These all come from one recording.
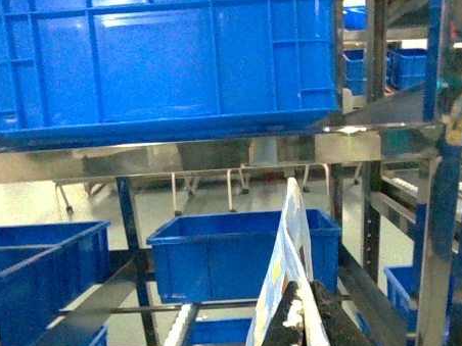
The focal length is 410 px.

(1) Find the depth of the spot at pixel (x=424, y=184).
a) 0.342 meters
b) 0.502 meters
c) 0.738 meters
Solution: b) 0.502 meters
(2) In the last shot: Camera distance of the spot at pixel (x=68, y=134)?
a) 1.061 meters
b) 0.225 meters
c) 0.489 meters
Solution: c) 0.489 meters
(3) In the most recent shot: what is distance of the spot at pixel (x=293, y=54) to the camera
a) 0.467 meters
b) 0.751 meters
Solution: a) 0.467 meters
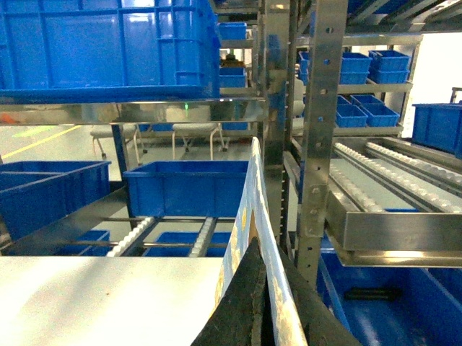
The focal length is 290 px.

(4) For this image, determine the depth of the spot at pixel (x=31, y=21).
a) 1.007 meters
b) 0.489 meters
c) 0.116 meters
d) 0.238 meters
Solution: b) 0.489 meters
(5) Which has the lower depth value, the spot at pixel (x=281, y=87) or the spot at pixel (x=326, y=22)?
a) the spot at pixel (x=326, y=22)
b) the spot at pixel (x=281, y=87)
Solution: a) the spot at pixel (x=326, y=22)
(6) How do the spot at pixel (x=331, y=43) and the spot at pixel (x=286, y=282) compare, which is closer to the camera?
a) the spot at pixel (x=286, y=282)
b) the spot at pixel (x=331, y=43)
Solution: a) the spot at pixel (x=286, y=282)
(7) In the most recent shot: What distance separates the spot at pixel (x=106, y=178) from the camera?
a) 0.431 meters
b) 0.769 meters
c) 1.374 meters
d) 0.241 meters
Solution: c) 1.374 meters
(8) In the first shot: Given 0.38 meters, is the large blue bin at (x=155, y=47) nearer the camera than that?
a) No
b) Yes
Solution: a) No
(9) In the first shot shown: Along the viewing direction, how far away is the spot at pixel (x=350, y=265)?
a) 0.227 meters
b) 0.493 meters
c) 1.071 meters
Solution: c) 1.071 meters
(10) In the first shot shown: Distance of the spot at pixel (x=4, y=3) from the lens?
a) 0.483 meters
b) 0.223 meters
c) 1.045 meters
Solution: a) 0.483 meters
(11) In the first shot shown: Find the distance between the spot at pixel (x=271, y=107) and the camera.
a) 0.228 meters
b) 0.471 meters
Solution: b) 0.471 meters
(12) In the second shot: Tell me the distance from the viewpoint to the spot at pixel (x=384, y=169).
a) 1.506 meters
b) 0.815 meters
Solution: b) 0.815 meters
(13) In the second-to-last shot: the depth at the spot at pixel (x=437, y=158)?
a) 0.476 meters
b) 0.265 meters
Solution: a) 0.476 meters
